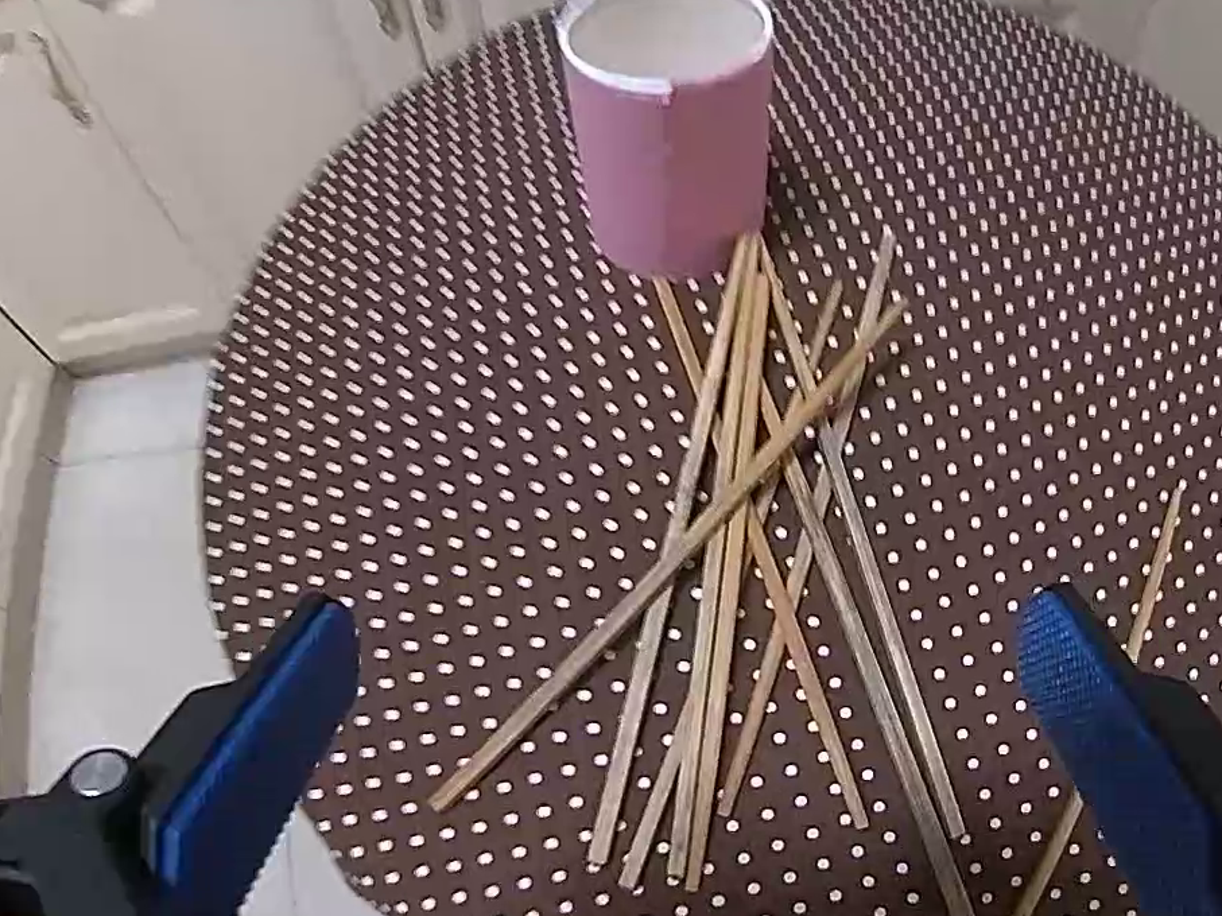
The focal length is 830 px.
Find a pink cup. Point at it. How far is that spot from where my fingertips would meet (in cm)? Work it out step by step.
Where the fingertips would meet: at (688, 582), depth ≈ 13.1 cm
Pink cup: at (672, 127), depth ≈ 29.0 cm
Ahead = object depth − fingertip depth = 29.0 − 13.1 = 15.9 cm
Right of the fingertips ≈ -0.6 cm
Down from the fingertips ≈ -12.0 cm
Distance = √(ahead² + right² + down²) = √(15.9² + (-0.6)² + (-12.0)²) = 19.9 cm
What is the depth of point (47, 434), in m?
1.05
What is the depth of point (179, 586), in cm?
98.6
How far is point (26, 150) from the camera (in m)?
0.75
